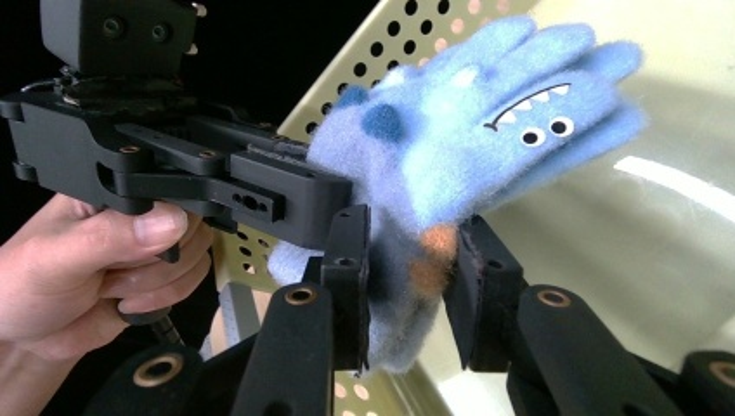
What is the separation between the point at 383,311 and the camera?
4.15 inches

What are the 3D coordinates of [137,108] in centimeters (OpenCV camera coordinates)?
(-9.2, -4.0, 15.1)

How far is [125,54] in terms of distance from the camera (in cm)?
15.9

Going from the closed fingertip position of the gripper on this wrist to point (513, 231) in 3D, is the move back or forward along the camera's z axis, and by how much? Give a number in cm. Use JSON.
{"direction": "forward", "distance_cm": 8.1}

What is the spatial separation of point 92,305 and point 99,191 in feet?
0.294

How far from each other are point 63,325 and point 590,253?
239 millimetres

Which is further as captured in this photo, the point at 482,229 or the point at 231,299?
the point at 231,299

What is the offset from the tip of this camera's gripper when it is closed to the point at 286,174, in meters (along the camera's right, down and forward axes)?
(-0.033, -0.017, 0.001)

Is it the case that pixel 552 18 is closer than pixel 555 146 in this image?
No

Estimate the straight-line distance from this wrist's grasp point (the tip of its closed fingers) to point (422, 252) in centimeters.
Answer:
2.0

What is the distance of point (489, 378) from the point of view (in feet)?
0.554

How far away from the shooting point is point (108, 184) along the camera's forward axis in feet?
0.413

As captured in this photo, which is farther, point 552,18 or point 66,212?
point 552,18

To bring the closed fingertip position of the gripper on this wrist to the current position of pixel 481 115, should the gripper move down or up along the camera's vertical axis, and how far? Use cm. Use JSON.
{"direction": "up", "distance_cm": 2.9}

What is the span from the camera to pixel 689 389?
0.176 ft

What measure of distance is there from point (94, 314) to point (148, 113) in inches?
4.20

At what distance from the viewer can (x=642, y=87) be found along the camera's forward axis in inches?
7.07

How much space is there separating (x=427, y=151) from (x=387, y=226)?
24 millimetres

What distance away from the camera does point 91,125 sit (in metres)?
0.123

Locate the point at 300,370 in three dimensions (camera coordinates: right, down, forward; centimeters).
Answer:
(-0.9, 2.1, 4.9)

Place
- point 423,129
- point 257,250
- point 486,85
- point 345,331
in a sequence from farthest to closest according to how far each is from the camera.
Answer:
point 257,250
point 423,129
point 486,85
point 345,331

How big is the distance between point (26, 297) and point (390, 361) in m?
0.153

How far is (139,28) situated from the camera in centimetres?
15.9

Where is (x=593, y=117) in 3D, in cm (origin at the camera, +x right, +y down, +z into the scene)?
(4.9, -2.0, 8.1)

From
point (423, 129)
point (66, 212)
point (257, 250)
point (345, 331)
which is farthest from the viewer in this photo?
point (257, 250)

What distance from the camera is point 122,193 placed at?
0.390ft

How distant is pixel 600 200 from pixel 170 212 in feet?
0.597
